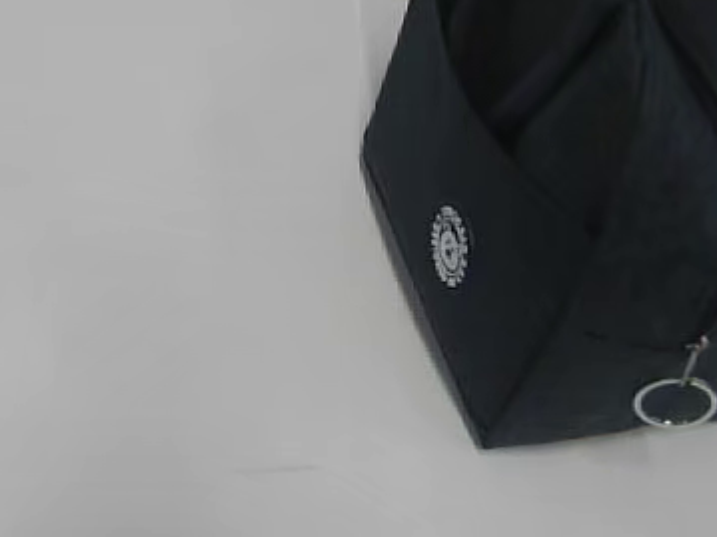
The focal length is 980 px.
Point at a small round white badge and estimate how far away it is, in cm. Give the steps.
Location: (452, 244)
Opposite edges: (449, 206), (449, 288)
Size in the image = 288 − 206 = 82 px
Real size ≈ 3.2 cm
Depth = focal length × real size ÷ size in the image = 980 × 3.2 ÷ 82 = 38.2 cm
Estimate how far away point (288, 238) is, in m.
0.45
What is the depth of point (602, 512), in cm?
36.3
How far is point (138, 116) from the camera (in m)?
0.50
